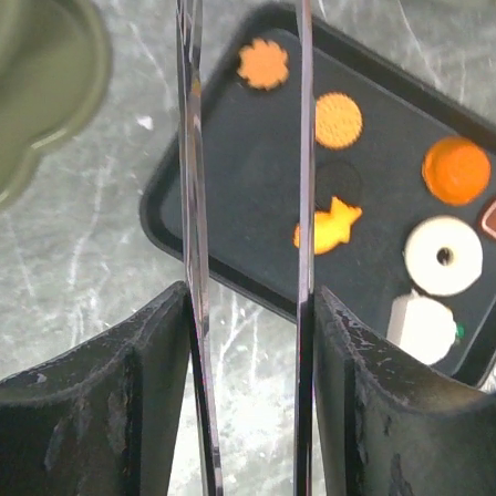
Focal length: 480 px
(1) Turning the photo upside down by spinning it 180 degrees, on which side would the black tray at (411, 114) appear, right or left?
Solution: left
(2) If you covered the left half of this photo with your hand, would most of the black tray at (411, 114) still be visible?
Solution: yes
